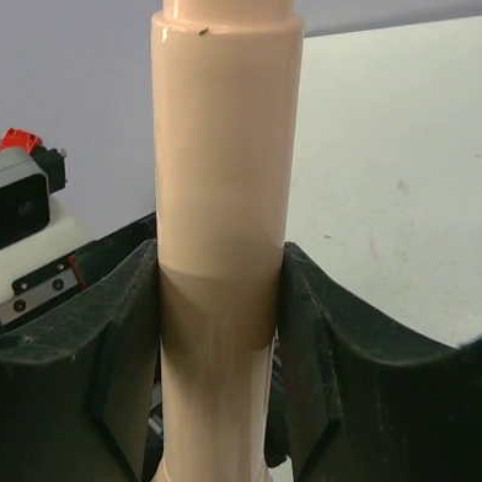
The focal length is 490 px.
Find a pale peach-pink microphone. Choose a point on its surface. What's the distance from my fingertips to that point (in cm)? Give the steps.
Where the fingertips would meet: pixel (220, 246), depth: about 14.9 cm
Pale peach-pink microphone: pixel (223, 138), depth: about 9.1 cm
Ahead = object depth - fingertip depth = 9.1 - 14.9 = -5.8 cm
Right of the fingertips: about 0.2 cm
Down from the fingertips: about -2.7 cm
Total distance = sqrt(ahead^2 + right^2 + down^2) = sqrt((-5.8)^2 + 0.2^2 + (-2.7)^2) = 6.4 cm
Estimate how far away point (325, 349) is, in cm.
7.2
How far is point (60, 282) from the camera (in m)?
0.235
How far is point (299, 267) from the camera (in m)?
0.112
